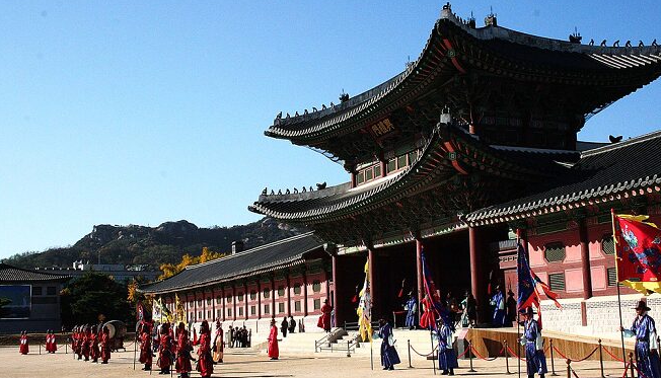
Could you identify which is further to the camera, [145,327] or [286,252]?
[286,252]

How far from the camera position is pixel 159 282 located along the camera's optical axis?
72.2 metres

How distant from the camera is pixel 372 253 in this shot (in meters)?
34.7

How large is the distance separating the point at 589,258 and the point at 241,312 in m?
32.8

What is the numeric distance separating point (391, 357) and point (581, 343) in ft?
17.5

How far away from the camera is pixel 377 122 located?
114ft

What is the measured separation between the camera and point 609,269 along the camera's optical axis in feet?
73.9

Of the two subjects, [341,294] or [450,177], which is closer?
[450,177]

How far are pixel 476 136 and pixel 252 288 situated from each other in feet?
92.9

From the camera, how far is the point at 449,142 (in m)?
25.0

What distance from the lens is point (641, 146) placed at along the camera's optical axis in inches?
977

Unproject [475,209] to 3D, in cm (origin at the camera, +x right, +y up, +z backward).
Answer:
(518, -72, -2720)

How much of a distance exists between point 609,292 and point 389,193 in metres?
9.96

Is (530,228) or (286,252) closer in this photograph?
(530,228)

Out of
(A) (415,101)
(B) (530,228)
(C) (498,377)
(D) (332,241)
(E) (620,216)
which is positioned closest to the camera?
(E) (620,216)

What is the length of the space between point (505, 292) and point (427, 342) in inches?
135

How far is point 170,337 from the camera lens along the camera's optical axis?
25.6 meters

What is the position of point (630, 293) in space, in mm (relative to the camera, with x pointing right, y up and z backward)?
(8714, -3037, -22185)

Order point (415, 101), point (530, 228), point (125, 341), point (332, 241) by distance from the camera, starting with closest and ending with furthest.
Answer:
point (530, 228)
point (415, 101)
point (332, 241)
point (125, 341)

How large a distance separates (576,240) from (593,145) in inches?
461

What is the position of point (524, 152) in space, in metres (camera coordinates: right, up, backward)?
(7.27, 1.37, -28.61)

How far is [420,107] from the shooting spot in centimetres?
3167

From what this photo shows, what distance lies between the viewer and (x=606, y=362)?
795 inches
